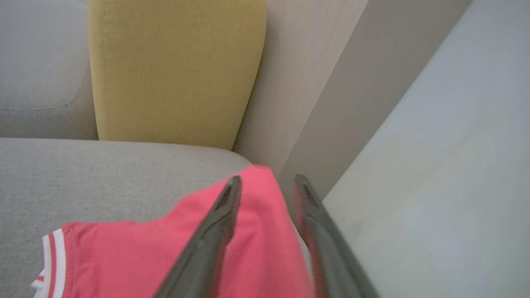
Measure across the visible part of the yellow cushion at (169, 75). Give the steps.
Actual size ≈ 29.8 cm
Endpoints: (91, 75), (257, 75)
Apparent size = 257 - 91 = 166 px
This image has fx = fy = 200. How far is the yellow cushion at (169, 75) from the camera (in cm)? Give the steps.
Depth = focal length × actual size / apparent size = 200 × 29.8 / 166 = 35.9 cm
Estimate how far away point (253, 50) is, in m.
0.390
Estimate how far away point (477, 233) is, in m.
0.320
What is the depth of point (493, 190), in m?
0.303
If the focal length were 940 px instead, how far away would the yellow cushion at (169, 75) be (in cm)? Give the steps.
Depth = focal length × actual size / apparent size = 940 × 29.8 / 166 = 168.7 cm
